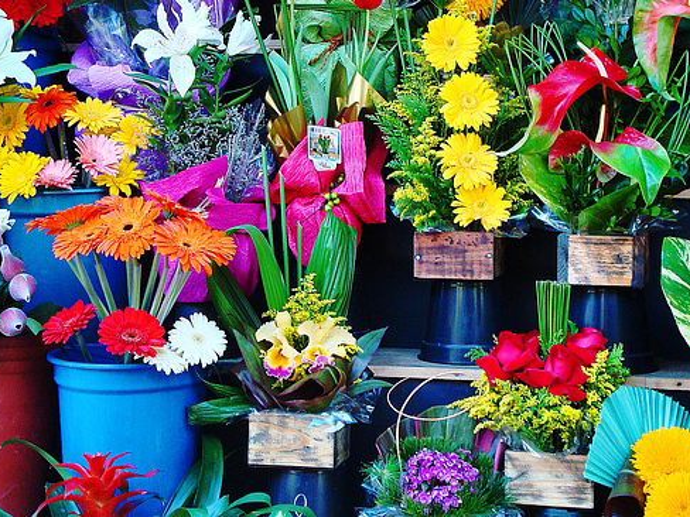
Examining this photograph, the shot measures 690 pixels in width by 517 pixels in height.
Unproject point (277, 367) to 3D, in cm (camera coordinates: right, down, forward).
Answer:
(-12, 20, 204)

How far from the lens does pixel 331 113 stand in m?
2.29

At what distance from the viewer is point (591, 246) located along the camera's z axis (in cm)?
209

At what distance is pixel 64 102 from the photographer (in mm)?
2280

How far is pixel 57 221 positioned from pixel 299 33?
68 cm

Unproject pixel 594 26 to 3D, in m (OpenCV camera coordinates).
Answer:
(0.48, -0.45, 2.16)

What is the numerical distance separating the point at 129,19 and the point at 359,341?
0.86 m

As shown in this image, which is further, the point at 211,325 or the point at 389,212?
the point at 389,212

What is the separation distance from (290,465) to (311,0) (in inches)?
39.2

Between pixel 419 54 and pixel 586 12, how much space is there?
1.10 ft

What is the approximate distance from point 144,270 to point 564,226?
0.94 meters

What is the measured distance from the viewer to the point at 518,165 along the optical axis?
2.14m

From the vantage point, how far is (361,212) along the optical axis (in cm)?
227

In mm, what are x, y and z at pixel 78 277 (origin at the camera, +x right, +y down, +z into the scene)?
(-501, 36, 2125)

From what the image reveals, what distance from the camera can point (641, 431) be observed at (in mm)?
1954

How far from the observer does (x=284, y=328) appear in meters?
2.06

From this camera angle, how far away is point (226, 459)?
2451 millimetres

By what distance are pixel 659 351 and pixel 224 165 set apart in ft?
3.31

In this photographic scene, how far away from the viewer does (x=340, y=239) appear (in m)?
2.17

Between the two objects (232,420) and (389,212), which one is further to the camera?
(389,212)
